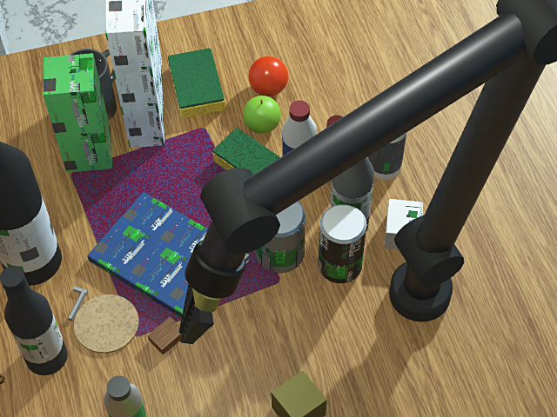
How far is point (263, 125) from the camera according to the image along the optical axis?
172.3 centimetres

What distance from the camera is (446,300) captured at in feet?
5.090

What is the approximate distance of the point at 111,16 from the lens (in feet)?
5.036

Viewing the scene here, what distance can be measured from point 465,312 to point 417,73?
1.698ft

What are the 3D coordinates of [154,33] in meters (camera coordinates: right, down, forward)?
(-0.196, -0.277, 1.708)

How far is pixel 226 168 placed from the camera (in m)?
1.711

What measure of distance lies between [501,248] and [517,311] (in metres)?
0.107

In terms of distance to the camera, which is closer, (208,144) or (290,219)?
(290,219)

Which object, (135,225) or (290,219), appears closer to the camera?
(290,219)

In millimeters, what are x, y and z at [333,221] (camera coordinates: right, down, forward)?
(78, 18, 1522)

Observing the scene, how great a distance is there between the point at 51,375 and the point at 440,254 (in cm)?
57.2

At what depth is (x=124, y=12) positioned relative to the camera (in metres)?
1.538

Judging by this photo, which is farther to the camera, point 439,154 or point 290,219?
point 439,154

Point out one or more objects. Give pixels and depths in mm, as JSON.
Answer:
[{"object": "hex key", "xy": [78, 301], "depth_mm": 1584}, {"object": "book", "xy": [151, 251], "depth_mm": 1619}]

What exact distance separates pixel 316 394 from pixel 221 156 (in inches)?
17.17

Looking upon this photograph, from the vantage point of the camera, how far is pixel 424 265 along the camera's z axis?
56.99 inches

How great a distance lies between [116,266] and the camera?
1605 millimetres

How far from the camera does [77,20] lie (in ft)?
10.130
